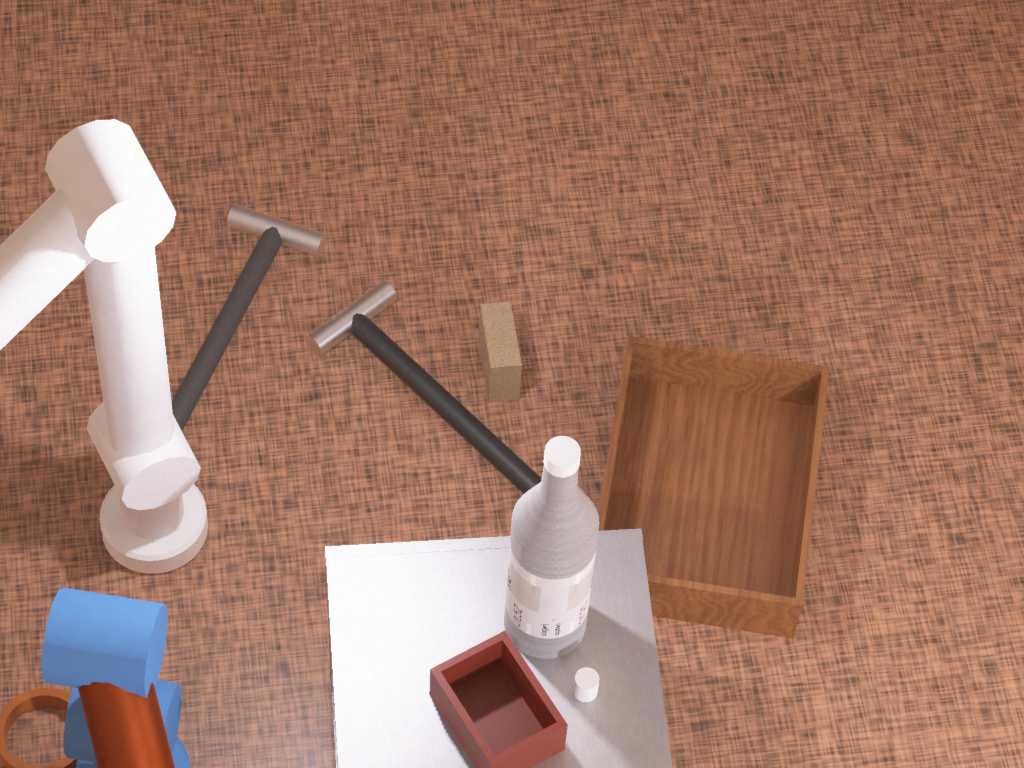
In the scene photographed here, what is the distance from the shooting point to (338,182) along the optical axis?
3.067 metres

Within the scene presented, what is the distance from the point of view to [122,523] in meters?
2.773

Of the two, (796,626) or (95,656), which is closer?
(95,656)

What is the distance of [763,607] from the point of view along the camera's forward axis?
8.940 ft

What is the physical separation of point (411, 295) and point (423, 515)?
0.282 meters

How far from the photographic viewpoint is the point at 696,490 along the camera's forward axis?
2.858m

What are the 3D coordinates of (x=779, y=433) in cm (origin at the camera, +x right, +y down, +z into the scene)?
(28.8, 5.3, 290.1)

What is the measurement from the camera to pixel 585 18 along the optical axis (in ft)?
10.547

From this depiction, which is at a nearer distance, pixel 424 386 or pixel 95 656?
pixel 95 656

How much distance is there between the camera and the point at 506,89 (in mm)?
3151

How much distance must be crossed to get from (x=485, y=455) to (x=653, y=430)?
7.34 inches

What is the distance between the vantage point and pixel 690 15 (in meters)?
3.224

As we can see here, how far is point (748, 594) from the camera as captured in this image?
8.905 ft

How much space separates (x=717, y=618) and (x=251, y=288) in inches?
25.04

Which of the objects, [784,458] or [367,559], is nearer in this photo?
[367,559]

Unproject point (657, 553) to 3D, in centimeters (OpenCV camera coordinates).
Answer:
(15.2, 17.7, 281.4)

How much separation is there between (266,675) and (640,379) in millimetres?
533
